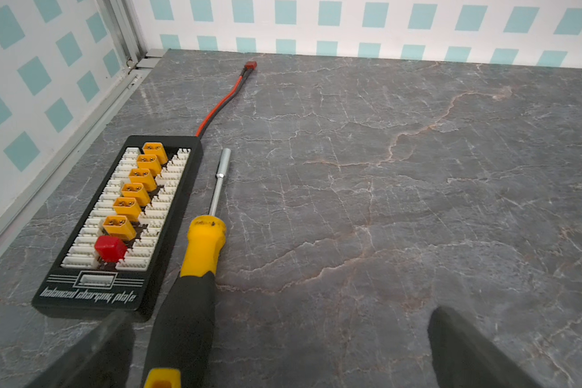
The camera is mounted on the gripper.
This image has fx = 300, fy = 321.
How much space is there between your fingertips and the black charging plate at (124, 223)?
About 15.1 centimeters straight-line.

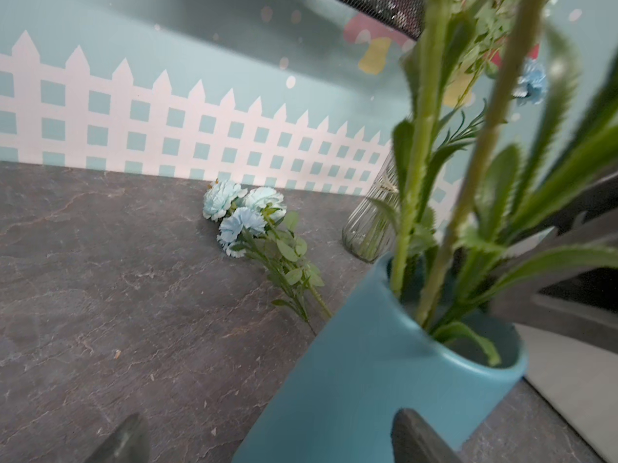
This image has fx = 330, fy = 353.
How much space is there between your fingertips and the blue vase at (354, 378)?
About 6.1 centimeters straight-line.

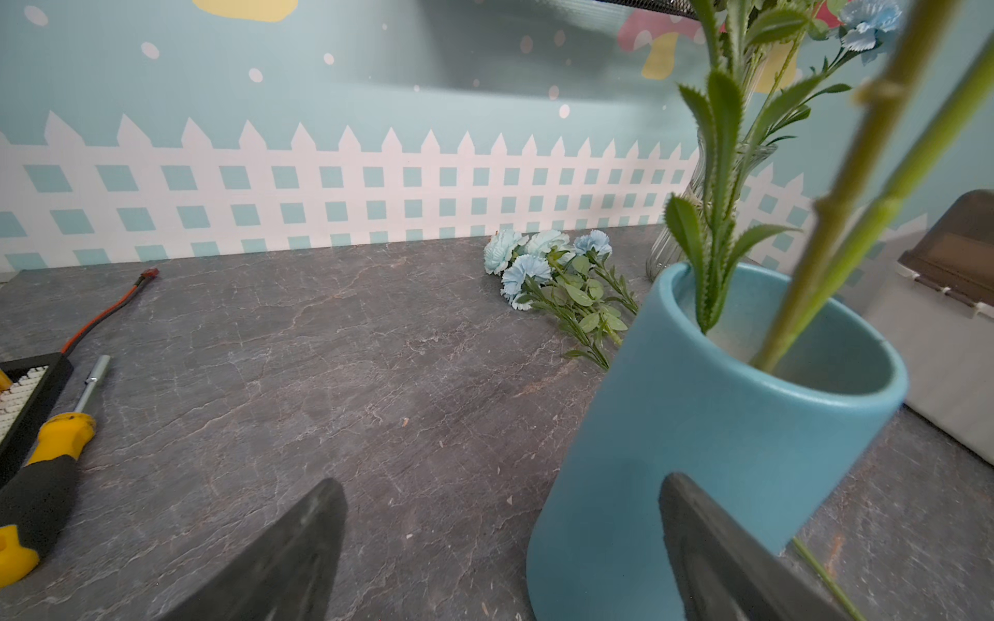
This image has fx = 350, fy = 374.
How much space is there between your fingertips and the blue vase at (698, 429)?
About 5.9 centimeters straight-line.

